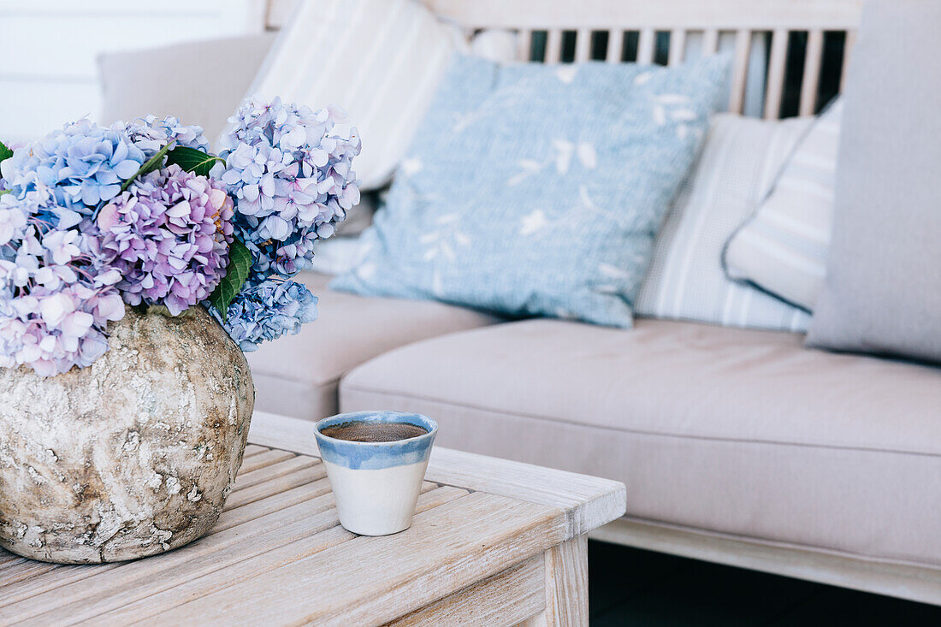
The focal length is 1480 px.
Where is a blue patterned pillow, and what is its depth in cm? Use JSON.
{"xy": [540, 186], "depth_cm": 205.6}
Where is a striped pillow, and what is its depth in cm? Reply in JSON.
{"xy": [714, 223], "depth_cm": 207.5}
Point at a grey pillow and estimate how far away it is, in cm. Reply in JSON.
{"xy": [182, 80], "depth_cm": 243.4}
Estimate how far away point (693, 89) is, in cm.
204.9
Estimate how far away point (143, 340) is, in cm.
121.7
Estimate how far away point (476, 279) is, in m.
2.045
